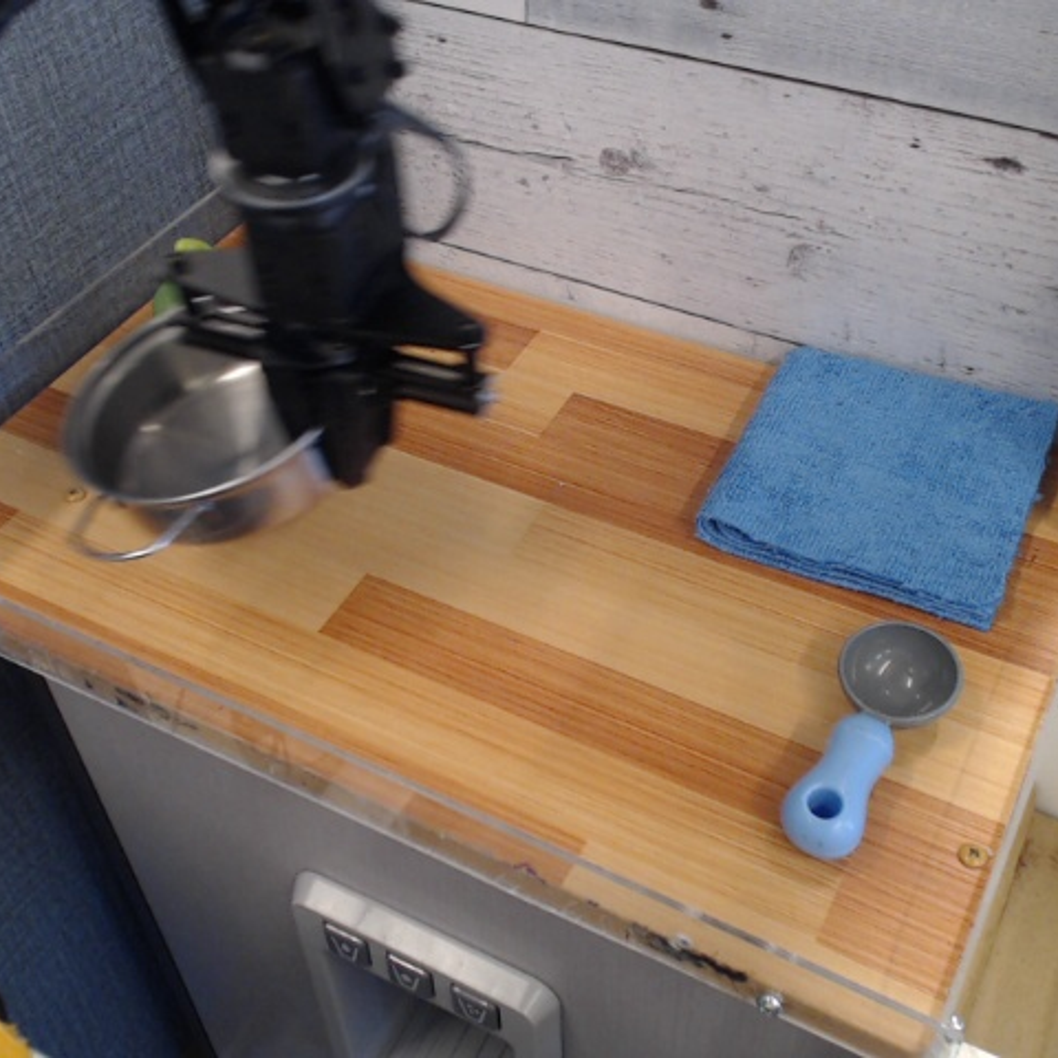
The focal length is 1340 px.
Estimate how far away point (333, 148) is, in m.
0.344
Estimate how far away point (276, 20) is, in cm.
33.5
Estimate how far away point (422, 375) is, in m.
0.390
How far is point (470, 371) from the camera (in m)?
0.386
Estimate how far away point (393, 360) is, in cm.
39.5
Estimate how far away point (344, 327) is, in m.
0.378
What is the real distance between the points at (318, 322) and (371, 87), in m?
0.070
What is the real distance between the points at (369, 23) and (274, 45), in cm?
2.4
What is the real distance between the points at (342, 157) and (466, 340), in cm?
5.9
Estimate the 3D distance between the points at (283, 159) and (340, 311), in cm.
4.8
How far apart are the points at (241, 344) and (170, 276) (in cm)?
2.9
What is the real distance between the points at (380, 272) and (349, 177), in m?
0.046
